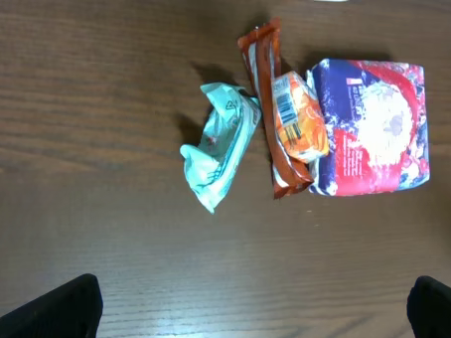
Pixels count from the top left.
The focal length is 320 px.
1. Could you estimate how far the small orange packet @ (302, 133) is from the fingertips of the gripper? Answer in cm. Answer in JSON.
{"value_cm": 20.0}
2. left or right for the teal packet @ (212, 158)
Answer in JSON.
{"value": "left"}
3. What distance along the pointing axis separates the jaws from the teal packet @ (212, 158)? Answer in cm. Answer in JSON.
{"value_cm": 18.8}
